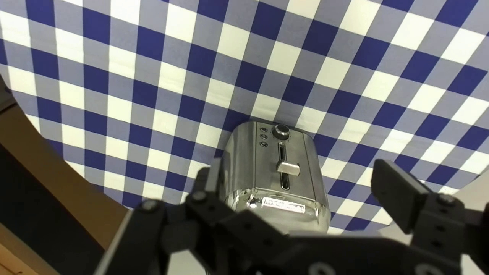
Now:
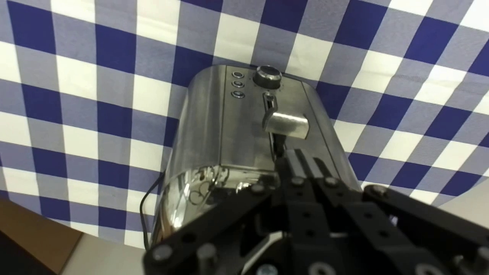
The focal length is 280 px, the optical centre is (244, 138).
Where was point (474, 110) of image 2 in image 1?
[421, 158]
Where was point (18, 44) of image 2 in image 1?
[133, 102]
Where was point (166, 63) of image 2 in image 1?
[221, 118]
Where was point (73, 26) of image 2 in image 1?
[169, 94]
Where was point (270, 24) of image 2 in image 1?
[287, 100]
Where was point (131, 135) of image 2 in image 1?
[191, 157]
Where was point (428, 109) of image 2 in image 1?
[389, 155]
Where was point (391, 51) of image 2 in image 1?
[363, 120]
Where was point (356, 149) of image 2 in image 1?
[340, 177]
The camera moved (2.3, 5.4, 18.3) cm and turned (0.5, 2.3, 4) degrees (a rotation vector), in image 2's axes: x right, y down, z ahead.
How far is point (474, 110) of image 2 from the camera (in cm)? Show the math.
In image 1: (421, 158)
Lens distortion: small
Without the rotation = (421, 158) rotated by (-0.5, -2.3, -4) degrees = (407, 148)
Parallax in x = 407 - 474 = -67 px
Pixels from centre = 407 - 244 = 163 px
Depth = (focal length * move right - pixels from centre * move ahead) / parallax = (280 * 2.3 - 163 * 18.3) / (-67) = (644 - 2982.9) / (-67) = -2338.9 / (-67) = 34.9 cm
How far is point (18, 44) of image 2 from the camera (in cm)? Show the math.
In image 1: (133, 102)
Lens distortion: small
Without the rotation = (133, 102) rotated by (-0.5, -2.3, -4) degrees = (118, 112)
Parallax in x = 118 - 18 = 100 px
Pixels from centre = 118 - 244 = -126 px
Depth = (focal length * move right - pixels from centre * move ahead) / parallax = (280 * 2.3 - (-126) * 18.3) / 100 = (644 - (-2305.8)) / 100 = 2949.8 / 100 = 29.5 cm
